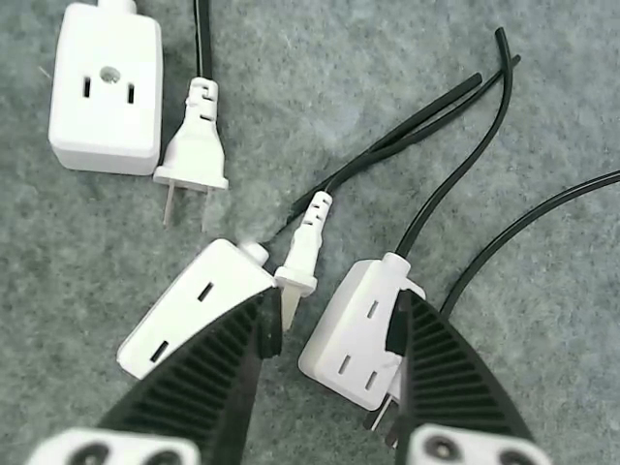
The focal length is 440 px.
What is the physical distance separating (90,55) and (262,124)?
6.0cm

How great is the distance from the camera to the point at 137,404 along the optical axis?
0.277 feet

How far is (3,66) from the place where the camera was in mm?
139

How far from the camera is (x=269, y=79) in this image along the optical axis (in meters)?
0.169

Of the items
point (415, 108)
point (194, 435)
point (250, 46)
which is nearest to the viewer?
point (194, 435)

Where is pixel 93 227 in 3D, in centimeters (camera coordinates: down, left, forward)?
(-0.2, 7.4, 14.4)

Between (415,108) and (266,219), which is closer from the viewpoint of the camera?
(266,219)

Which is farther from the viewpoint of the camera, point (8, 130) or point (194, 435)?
point (8, 130)

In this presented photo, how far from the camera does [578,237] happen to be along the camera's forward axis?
219 millimetres

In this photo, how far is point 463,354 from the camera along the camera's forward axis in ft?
0.331

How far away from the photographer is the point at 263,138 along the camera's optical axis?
16.6 cm

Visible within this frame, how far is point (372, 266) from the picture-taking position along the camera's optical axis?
15.9 cm

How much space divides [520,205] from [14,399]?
0.697 feet

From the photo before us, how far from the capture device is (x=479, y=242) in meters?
0.198

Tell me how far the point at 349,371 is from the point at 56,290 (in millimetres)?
98

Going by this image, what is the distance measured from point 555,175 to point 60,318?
0.725 feet

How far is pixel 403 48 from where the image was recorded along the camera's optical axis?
0.631ft

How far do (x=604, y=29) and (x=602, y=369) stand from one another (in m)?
0.183

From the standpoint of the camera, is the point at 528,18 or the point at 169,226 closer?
the point at 169,226

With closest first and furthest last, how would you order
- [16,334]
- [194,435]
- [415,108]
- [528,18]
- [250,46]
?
[194,435] → [16,334] → [250,46] → [415,108] → [528,18]

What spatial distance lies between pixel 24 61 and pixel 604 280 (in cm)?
26.6

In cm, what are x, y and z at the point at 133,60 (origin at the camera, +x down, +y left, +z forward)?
(-5.3, 5.8, 13.5)

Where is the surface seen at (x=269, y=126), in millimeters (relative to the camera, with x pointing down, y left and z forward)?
(-41, 19, 168)
